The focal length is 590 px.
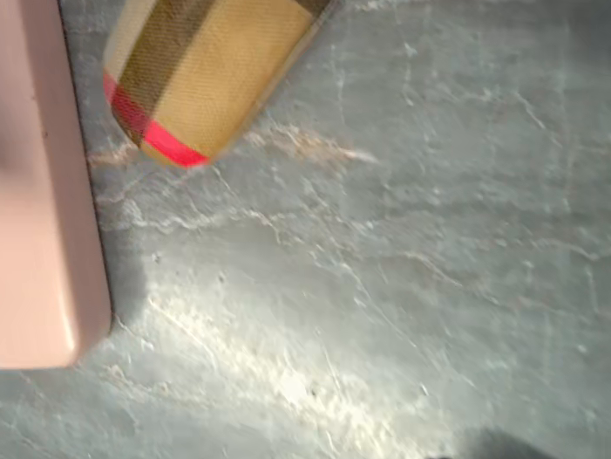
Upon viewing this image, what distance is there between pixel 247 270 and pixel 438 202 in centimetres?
7.4

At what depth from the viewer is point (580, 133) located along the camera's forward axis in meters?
0.201

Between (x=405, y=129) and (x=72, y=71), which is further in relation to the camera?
(x=72, y=71)

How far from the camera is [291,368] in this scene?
0.238 metres

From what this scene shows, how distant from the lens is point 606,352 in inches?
8.32

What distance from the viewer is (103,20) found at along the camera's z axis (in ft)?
0.752

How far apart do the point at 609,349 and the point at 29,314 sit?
0.205 metres

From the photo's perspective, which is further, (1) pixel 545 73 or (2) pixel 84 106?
(2) pixel 84 106

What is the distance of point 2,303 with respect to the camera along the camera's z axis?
0.231 meters

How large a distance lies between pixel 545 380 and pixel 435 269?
45 mm

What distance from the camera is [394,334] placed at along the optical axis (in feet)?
0.741

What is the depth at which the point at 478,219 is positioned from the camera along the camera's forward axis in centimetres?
21.2

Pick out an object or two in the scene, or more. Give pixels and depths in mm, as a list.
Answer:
- closed pink case (5,162): 218 mm

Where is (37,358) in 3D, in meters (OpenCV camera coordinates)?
(-0.111, 0.050, 0.232)

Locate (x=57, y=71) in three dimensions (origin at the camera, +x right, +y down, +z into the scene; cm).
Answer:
(-10.3, -6.1, 22.4)

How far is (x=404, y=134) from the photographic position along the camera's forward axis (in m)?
0.212

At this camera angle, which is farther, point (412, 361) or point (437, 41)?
point (412, 361)

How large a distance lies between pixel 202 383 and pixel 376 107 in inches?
4.95
